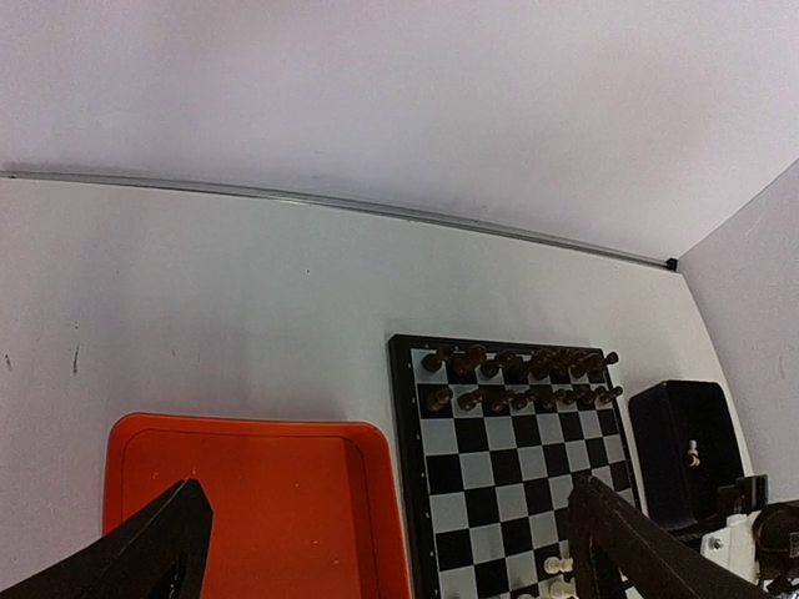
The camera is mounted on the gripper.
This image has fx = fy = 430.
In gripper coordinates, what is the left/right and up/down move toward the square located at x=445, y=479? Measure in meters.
right by 0.047, then down by 0.187
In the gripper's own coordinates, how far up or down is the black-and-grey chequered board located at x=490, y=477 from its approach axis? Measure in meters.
down by 0.199
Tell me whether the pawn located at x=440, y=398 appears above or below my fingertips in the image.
above
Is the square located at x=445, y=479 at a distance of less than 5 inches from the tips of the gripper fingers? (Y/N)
N
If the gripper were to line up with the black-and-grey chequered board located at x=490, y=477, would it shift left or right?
right
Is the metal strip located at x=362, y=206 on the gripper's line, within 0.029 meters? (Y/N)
N
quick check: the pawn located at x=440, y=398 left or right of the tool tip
right
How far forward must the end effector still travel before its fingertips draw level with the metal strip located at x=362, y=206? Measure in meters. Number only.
0.422
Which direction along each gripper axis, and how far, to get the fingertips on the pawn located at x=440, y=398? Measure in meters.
right by 0.043, then down by 0.134, then forward by 0.207
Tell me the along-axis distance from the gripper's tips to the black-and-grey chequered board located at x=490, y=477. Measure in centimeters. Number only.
17.4
